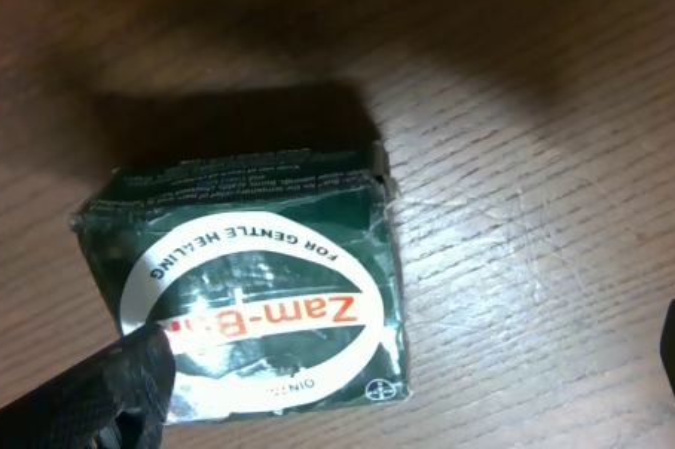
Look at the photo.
Prompt: Depth of the teal packet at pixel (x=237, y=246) from the viewer? Give it in mm. Tell me briefly.
Response: Somewhere near 98 mm.

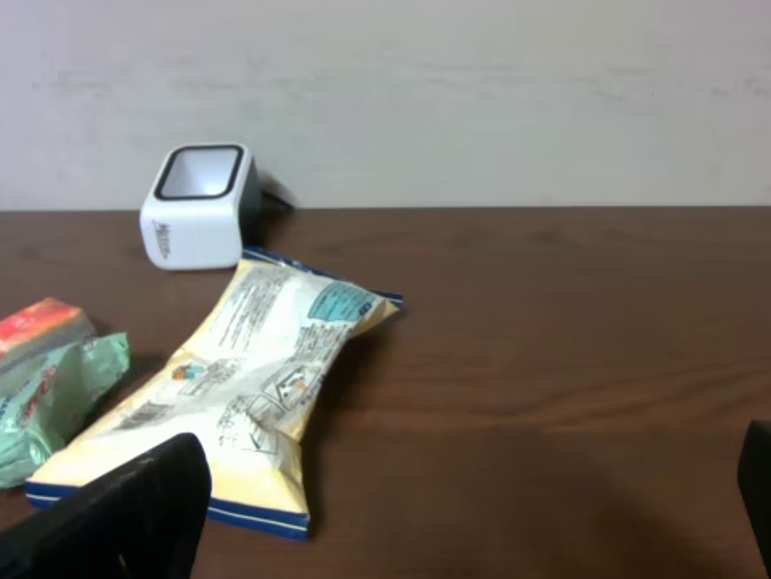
Prompt: Depth of the snack bag at pixel (x=232, y=393) from the viewer? Give it in mm. Tell me briefly.
Response: Somewhere near 286 mm.

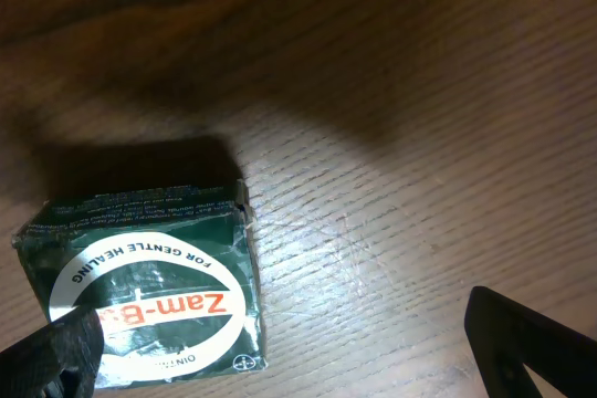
Prompt: Depth of the teal packet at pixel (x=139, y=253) from the viewer? Give it in mm. Tell me briefly.
Response: Somewhere near 99 mm.

